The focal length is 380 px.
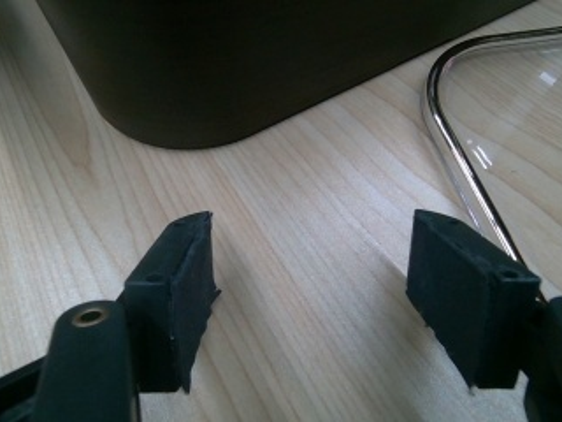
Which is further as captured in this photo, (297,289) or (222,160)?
(222,160)

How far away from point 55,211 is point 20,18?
0.115 m

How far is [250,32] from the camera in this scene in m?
0.101

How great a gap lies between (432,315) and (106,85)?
108 mm

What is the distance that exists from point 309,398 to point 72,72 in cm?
15.1

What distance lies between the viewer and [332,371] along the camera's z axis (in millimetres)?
95

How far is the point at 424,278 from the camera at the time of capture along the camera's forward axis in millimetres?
83

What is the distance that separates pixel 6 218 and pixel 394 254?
0.120m

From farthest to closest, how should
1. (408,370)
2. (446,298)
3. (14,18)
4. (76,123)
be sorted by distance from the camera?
(14,18), (76,123), (408,370), (446,298)

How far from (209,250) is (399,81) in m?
0.107

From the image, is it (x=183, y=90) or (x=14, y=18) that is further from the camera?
(x=14, y=18)

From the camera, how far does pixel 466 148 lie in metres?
0.132

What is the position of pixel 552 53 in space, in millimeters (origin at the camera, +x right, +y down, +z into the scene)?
(113, -65, 158)

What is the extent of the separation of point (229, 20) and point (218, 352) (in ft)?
0.276

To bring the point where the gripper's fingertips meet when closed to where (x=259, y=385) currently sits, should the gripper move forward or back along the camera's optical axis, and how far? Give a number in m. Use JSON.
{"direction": "back", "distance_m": 0.019}

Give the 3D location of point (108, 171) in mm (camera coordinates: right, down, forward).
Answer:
(-58, -13, 128)

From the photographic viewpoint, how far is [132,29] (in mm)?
91

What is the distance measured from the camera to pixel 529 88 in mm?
147

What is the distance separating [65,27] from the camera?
0.330 feet

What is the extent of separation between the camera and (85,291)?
0.349 ft

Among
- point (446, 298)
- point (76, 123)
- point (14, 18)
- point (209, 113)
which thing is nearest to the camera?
point (446, 298)

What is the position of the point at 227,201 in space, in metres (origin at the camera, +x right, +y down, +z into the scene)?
(-0.017, -0.003, 0.122)

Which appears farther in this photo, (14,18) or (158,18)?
(14,18)

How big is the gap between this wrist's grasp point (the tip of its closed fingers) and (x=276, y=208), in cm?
1.4

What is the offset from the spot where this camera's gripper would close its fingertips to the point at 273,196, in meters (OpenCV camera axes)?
(-0.011, -0.011, 0.010)

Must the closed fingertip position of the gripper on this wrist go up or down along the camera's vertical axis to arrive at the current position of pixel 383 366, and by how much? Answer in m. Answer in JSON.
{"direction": "down", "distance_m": 0.033}

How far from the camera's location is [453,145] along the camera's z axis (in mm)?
131
